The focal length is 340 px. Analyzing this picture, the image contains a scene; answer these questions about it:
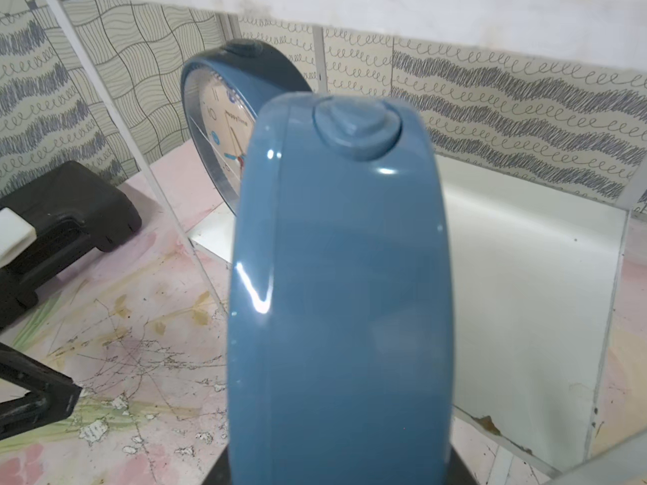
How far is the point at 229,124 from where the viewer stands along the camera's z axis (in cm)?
21.5

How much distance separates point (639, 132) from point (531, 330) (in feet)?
1.341

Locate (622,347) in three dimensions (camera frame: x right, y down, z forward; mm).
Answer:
(314, 102, 346)

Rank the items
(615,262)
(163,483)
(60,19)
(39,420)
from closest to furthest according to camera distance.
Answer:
1. (60,19)
2. (39,420)
3. (615,262)
4. (163,483)

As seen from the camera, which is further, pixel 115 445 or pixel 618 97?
pixel 618 97

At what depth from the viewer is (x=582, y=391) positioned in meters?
0.172

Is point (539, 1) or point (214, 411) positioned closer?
point (539, 1)

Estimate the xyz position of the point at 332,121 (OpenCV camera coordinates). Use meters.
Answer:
(0.002, -0.022, 0.065)

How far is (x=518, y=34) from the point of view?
6.3 centimetres

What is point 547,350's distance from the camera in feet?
0.616

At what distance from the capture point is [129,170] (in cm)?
68.5

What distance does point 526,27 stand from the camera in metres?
0.062

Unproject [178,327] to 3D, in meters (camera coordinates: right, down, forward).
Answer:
(-0.177, 0.096, 0.416)

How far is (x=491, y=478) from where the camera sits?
28.7 centimetres

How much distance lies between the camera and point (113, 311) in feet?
1.446

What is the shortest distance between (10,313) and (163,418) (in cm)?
26.1

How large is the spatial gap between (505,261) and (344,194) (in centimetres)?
21.0

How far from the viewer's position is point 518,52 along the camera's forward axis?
6.5 centimetres

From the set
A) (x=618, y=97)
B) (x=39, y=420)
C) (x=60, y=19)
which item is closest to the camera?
(x=60, y=19)

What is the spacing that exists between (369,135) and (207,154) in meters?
0.224

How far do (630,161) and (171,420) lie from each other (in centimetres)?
64.3

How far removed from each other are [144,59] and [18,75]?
0.643 feet

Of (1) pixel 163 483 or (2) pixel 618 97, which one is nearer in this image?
(1) pixel 163 483
